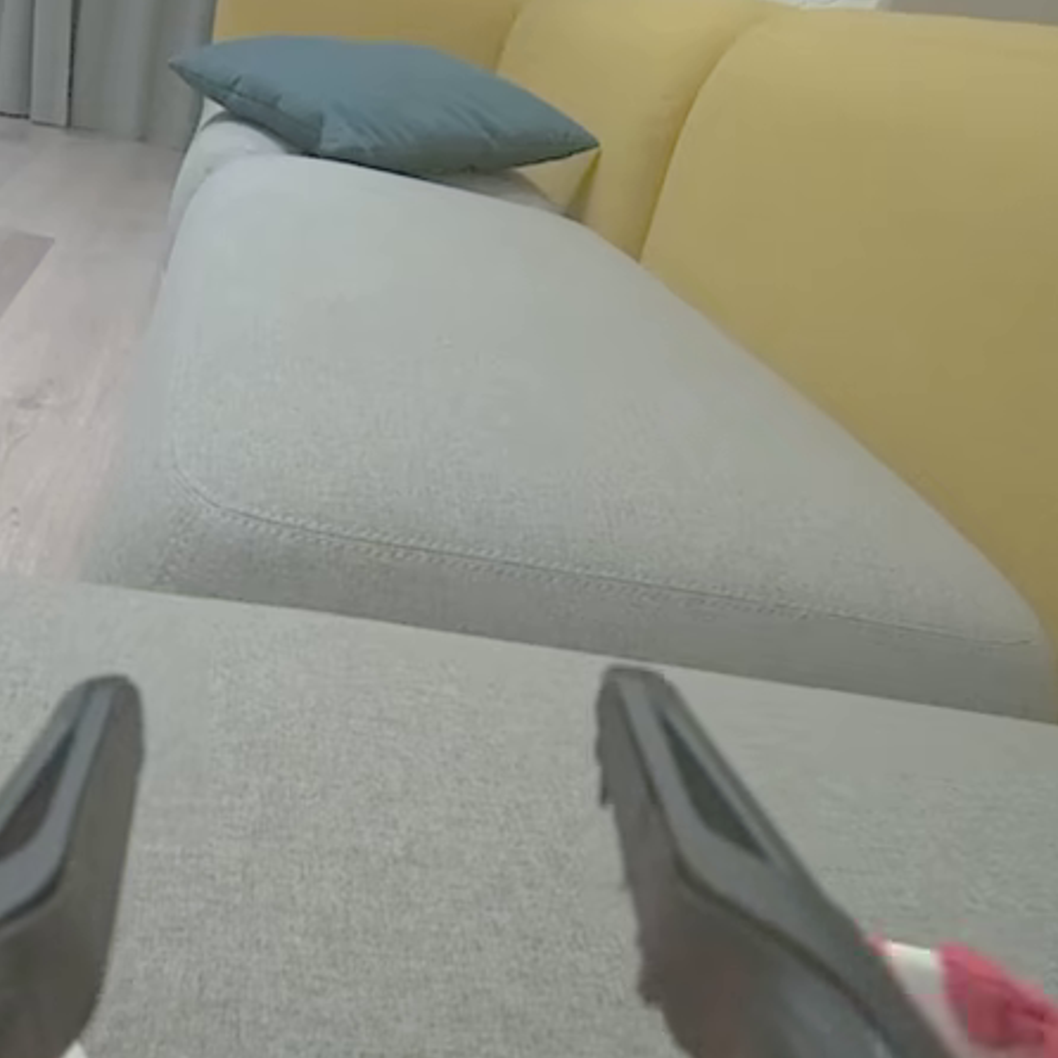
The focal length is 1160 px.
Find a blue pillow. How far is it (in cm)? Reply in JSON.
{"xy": [373, 105], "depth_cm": 155.3}
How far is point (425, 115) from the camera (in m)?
1.583
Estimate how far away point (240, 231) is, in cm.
104.8
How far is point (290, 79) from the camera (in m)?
1.595
